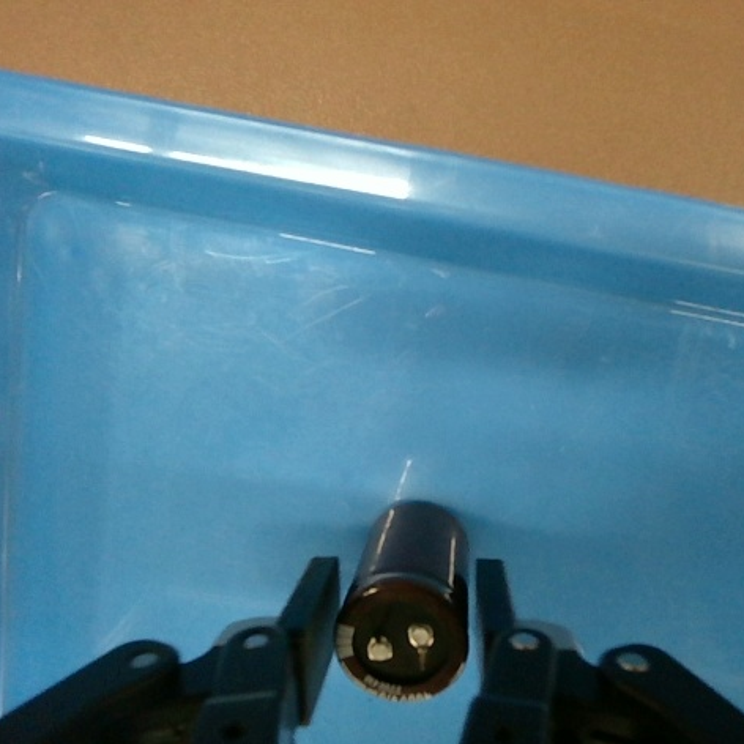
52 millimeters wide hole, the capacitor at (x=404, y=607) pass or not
yes
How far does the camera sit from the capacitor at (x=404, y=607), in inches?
5.2 inches
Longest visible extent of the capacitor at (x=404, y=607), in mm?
52 millimeters
